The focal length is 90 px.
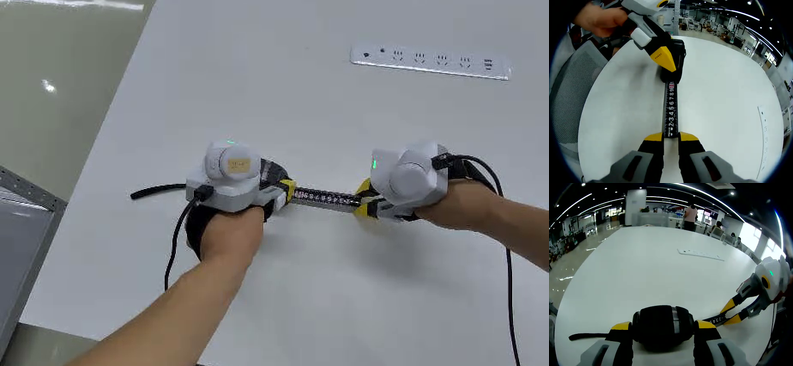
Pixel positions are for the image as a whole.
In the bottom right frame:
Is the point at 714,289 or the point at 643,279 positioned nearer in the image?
the point at 643,279

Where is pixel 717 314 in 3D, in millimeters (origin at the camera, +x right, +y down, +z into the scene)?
(121, 99, 178)

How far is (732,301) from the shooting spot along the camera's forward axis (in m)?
0.157

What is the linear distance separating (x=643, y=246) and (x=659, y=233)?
27.1 cm

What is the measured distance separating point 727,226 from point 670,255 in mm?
4908

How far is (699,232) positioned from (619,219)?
490.6 cm

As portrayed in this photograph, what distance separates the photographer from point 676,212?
4.484m

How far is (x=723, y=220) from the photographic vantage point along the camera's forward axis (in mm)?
2952

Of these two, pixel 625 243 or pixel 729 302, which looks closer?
pixel 729 302

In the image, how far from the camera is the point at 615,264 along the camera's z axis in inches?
9.79

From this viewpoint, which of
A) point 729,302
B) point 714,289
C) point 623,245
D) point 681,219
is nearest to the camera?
point 729,302

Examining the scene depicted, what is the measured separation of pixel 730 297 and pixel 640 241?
1.586 feet

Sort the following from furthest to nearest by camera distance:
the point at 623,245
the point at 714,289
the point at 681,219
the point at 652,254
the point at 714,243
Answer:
the point at 681,219
the point at 714,243
the point at 623,245
the point at 652,254
the point at 714,289

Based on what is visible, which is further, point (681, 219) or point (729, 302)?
point (681, 219)

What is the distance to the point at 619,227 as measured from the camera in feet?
12.041

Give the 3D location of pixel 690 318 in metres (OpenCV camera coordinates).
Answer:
(0.024, 0.052, 0.090)

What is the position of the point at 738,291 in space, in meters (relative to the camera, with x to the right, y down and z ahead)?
(0.163, 0.038, 0.155)

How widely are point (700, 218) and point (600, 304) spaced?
465.6 cm

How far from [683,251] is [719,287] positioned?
0.233 metres

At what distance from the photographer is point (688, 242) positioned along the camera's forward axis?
0.522 m

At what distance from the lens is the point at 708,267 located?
33.7cm

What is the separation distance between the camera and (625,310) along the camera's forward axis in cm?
14.9

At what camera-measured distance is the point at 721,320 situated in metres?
0.155
